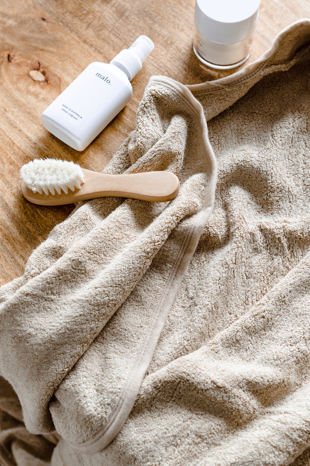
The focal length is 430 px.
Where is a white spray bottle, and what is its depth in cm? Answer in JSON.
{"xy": [95, 97], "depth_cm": 41.1}
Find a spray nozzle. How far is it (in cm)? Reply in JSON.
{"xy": [134, 56], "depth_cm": 42.0}
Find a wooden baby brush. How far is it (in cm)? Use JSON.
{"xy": [90, 183], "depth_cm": 38.9}
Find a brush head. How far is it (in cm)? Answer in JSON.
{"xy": [51, 175], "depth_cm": 38.2}
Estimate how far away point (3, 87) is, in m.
0.437
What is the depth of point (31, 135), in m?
0.426
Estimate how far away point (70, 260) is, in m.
0.358
